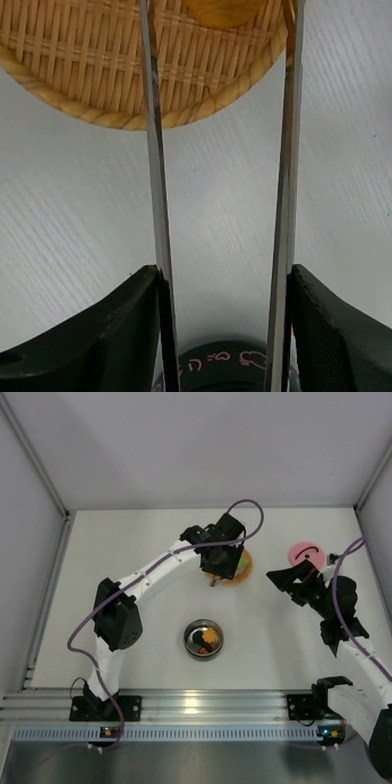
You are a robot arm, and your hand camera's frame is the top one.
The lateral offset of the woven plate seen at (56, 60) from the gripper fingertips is 8.8 centimetres to the left.
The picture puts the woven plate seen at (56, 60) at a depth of 23.1 centimetres.
